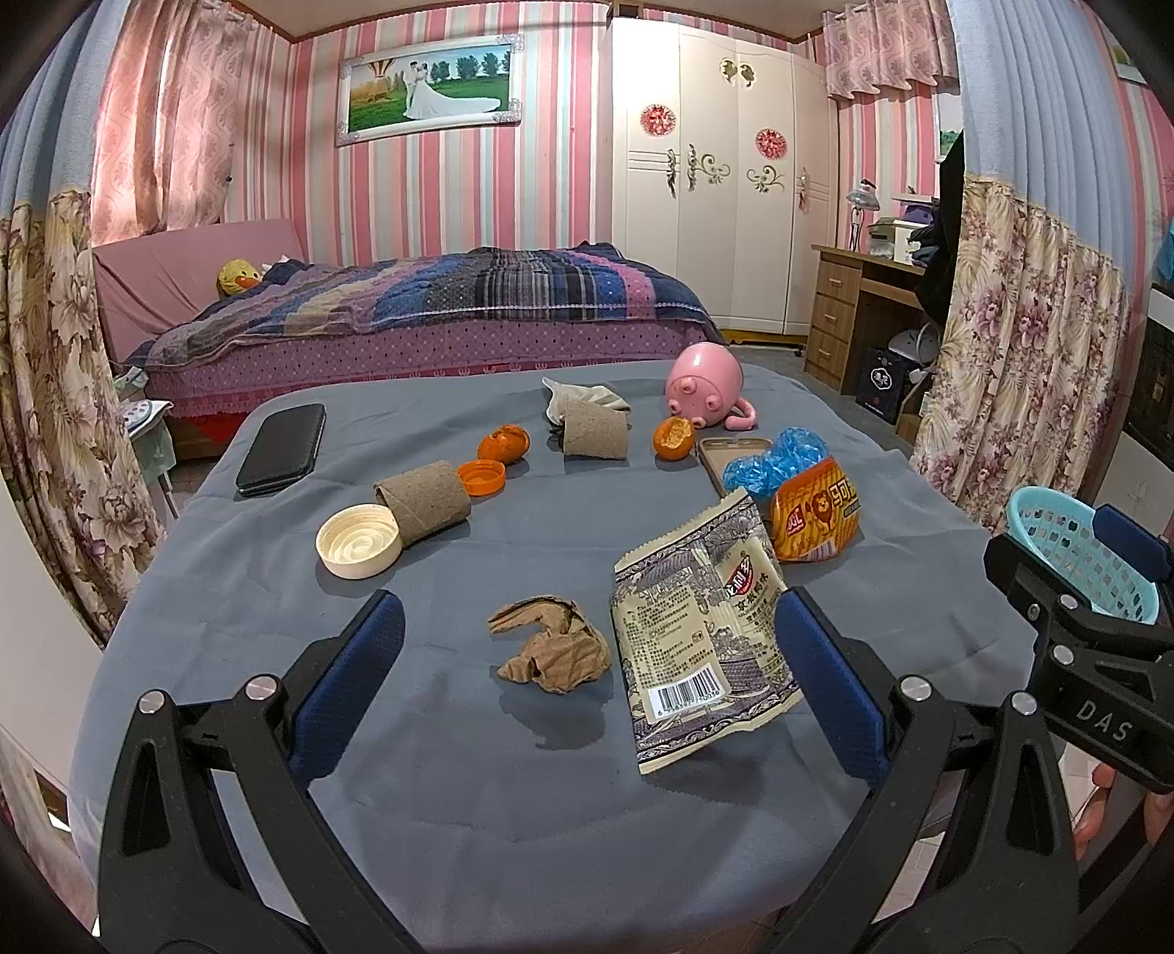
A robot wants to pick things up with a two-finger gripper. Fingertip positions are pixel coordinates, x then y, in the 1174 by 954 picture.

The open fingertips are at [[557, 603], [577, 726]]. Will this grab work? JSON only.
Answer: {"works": true}

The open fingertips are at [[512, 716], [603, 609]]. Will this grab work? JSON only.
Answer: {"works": true}

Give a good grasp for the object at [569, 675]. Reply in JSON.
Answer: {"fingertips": [[489, 611], [613, 706]]}

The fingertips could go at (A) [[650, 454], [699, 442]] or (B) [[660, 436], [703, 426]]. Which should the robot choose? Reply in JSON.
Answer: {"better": "A", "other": "finger_hits_object"}

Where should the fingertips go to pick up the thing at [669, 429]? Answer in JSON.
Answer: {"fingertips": [[651, 436], [697, 456]]}

